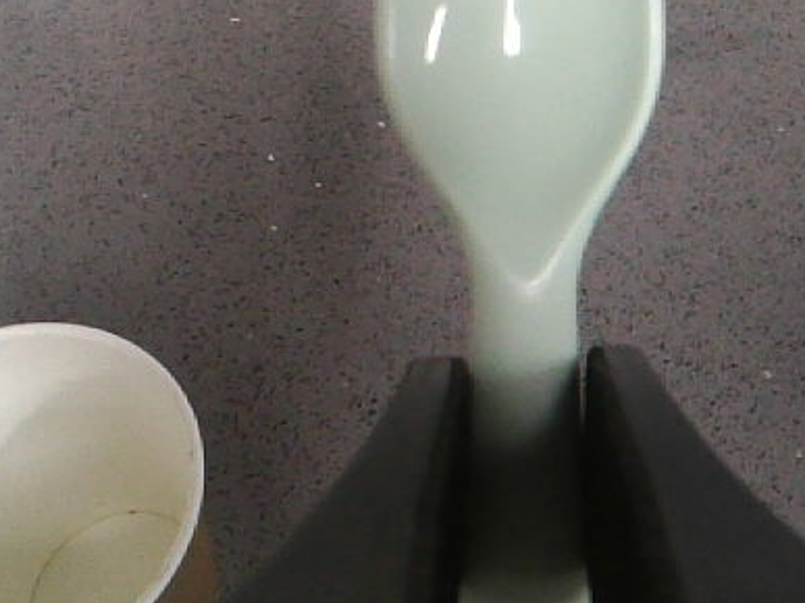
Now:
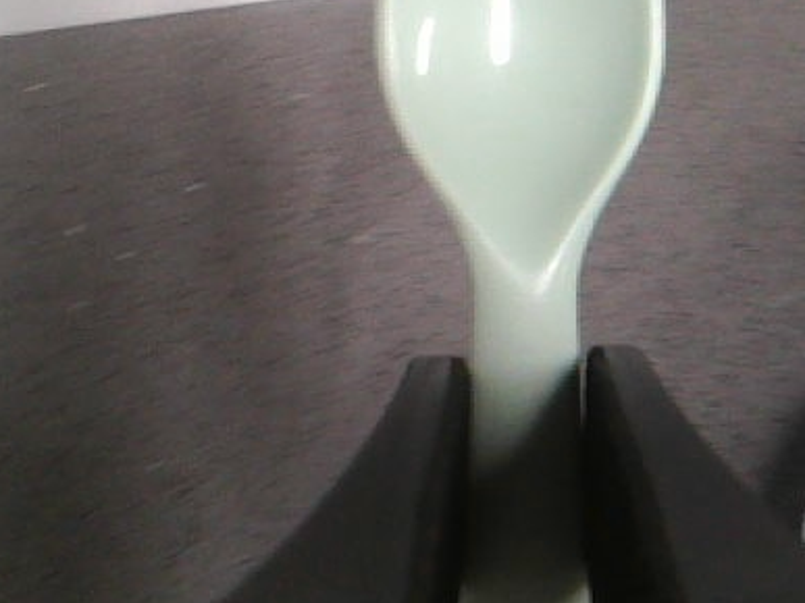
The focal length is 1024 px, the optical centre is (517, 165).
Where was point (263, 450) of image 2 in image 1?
hidden
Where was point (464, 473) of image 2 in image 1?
on the gripper
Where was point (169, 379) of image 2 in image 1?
[349, 313]
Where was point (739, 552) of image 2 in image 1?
on the gripper
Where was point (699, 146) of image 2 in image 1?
out of view
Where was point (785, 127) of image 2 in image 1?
out of view
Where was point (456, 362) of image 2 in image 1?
on the gripper
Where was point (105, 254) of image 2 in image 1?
[290, 187]
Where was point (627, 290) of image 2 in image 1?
out of view
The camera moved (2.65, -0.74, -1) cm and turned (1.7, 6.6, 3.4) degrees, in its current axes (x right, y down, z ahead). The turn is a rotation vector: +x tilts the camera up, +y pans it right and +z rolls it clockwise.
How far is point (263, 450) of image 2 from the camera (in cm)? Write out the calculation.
Match in image 1: hidden, so can't triangulate
Estimated depth ≈ 38.2 cm
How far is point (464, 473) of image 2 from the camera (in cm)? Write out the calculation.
Match in image 1: it moves with the camera, so can't triangulate
Estimated depth ≈ 10.2 cm
